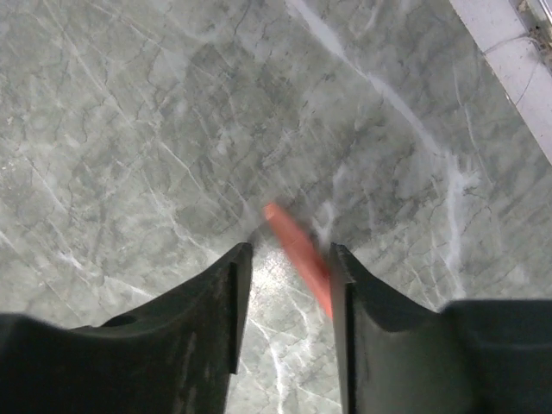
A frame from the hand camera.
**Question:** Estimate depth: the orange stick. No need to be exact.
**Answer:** Around 15 cm.

